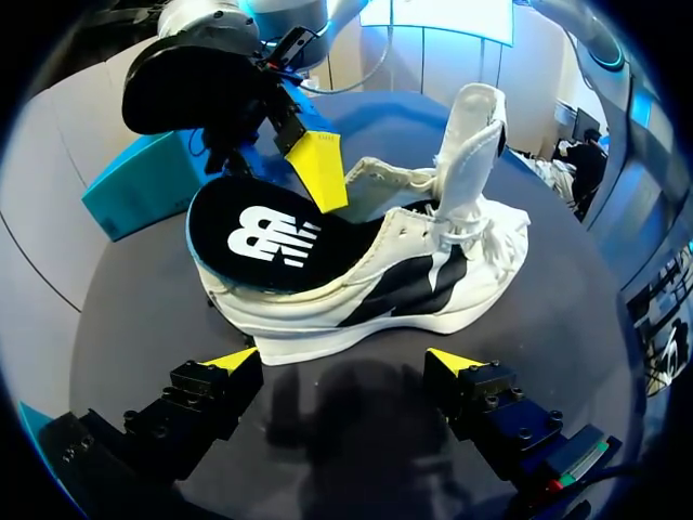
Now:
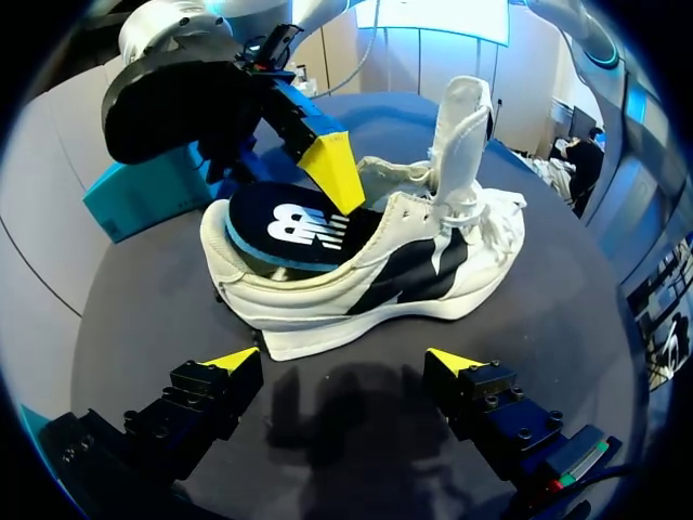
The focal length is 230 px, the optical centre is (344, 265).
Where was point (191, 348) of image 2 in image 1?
[189, 347]
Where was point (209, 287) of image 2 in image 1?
[202, 292]
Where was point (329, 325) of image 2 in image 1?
[320, 336]
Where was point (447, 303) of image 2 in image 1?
[443, 318]
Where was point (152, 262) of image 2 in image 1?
[149, 261]
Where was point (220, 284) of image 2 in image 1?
[210, 292]
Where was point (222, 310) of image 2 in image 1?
[216, 314]
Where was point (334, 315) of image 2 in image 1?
[324, 327]
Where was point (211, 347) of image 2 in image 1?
[210, 347]
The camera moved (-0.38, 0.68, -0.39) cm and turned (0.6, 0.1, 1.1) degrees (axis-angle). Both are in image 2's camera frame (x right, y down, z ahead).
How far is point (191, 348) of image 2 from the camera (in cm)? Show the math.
In image 1: (189, 347)
Lens distortion: too large to triangulate
Estimated depth ≈ 18.2 cm
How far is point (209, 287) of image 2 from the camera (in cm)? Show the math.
In image 1: (202, 292)
Lens distortion: too large to triangulate
Estimated depth ≈ 22.5 cm
